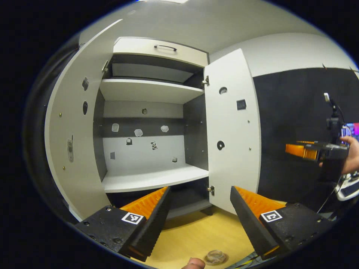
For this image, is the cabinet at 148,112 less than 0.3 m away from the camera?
No
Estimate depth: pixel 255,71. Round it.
1.14 m
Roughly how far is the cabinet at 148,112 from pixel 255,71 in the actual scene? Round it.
1.49 m
